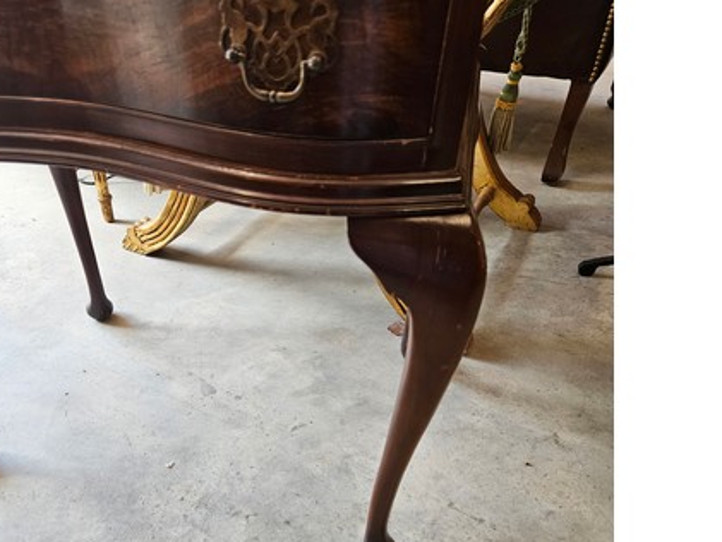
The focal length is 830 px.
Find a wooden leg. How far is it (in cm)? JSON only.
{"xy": [431, 345], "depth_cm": 73.0}
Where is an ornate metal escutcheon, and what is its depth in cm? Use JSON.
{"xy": [276, 42], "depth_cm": 63.8}
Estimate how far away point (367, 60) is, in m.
0.636
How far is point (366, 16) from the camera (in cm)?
62.4
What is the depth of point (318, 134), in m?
0.662
